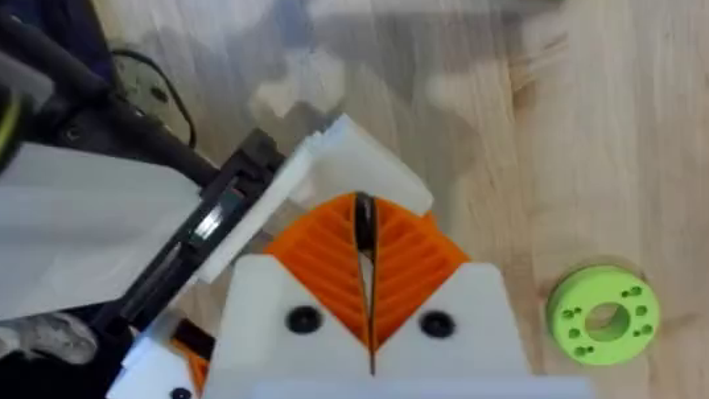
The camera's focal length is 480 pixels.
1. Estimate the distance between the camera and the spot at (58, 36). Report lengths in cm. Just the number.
34
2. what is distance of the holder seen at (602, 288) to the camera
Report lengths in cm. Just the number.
39
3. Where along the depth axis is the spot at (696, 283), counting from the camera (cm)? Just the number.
41
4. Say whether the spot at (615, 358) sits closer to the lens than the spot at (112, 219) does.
Nope
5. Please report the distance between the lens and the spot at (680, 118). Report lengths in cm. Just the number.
37
